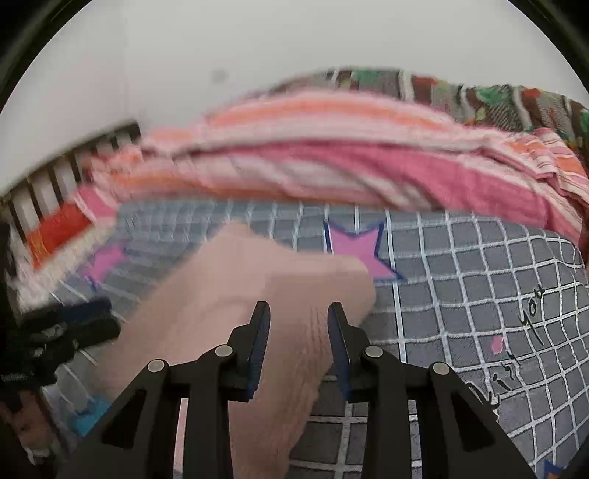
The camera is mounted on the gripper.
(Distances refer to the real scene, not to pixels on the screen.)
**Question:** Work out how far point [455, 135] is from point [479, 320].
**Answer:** 263 millimetres

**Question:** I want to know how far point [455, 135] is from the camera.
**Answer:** 250 millimetres

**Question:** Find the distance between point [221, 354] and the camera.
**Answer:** 76 millimetres

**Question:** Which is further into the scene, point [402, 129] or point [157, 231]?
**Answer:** point [157, 231]

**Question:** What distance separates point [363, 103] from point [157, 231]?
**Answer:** 446 millimetres

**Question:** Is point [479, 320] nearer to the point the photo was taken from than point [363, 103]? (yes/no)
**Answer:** yes

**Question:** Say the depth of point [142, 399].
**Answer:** 50 millimetres

